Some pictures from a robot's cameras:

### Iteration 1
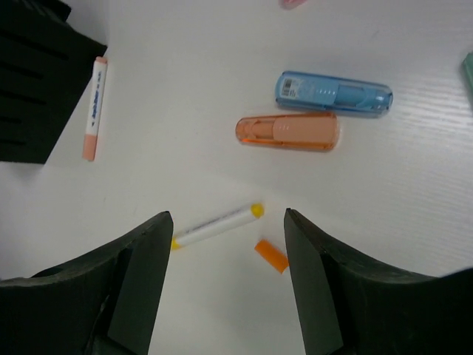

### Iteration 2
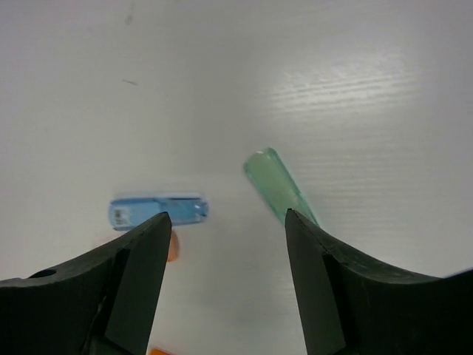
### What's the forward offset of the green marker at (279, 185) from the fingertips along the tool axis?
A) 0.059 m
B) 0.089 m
A) 0.059 m

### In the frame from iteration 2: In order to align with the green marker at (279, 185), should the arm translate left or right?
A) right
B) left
A) right

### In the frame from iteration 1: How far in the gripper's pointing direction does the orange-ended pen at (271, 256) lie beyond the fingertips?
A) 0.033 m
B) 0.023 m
B) 0.023 m

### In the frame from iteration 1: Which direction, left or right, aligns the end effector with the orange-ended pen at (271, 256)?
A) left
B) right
B) right

